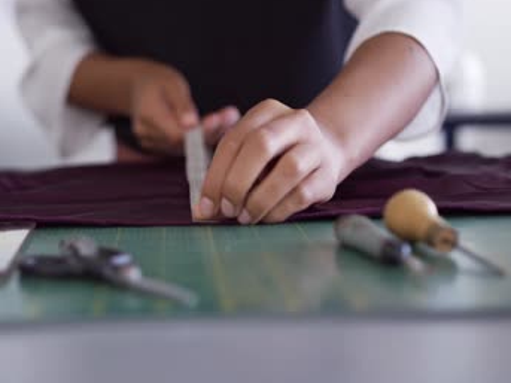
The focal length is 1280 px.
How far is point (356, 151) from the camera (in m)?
1.107
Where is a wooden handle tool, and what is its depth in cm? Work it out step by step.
Position in the image: (426, 225)
Opposite edges: (388, 201), (502, 274)
Span in pixels = √((502 - 388)² + (274 - 201)²) = 135 px
Actual span ≈ 9.8 cm
Depth = focal length · actual span / span in pixels = 1280 · 9.8 / 135 = 92.9 cm
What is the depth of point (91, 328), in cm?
78.8
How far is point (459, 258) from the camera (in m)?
0.906
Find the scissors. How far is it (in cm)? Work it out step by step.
Position in the image: (102, 268)
Opposite edges: (24, 257), (197, 297)
Span in pixels = √((197 - 24)² + (297 - 257)²) = 178 px
Actual span ≈ 12.1 cm
Depth = focal length · actual span / span in pixels = 1280 · 12.1 / 178 = 87.0 cm
